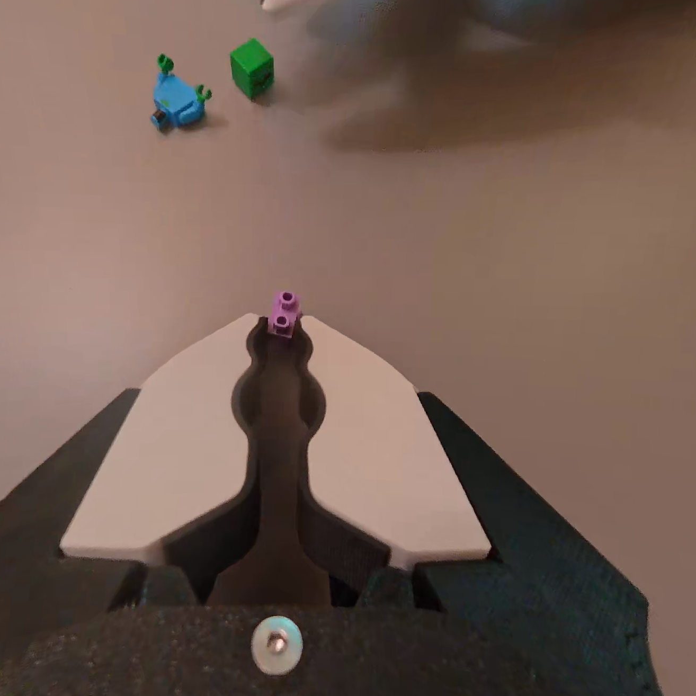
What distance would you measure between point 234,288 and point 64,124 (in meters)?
0.095

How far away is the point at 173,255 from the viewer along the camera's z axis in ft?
0.481

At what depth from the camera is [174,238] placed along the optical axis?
0.486 feet

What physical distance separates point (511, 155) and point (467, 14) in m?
0.069

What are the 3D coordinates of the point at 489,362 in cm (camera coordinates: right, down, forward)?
(4.7, 0.5, 15.7)

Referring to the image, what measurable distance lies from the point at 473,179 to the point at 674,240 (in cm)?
7.7

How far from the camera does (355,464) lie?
0.257 ft

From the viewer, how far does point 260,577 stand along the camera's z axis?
12.8cm

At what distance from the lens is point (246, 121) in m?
0.164

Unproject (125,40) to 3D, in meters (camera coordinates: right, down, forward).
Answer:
(-0.091, -0.126, 0.163)

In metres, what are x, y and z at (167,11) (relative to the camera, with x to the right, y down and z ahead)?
(-0.076, -0.140, 0.169)

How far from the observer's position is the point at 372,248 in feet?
0.526

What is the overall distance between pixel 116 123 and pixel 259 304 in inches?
3.65

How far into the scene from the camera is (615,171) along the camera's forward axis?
7.25 inches

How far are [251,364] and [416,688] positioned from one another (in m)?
0.069

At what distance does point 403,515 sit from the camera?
0.231 ft

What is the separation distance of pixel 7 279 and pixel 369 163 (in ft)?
0.458

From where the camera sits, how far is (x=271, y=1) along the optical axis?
12.2cm

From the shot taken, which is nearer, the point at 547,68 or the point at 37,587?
the point at 37,587
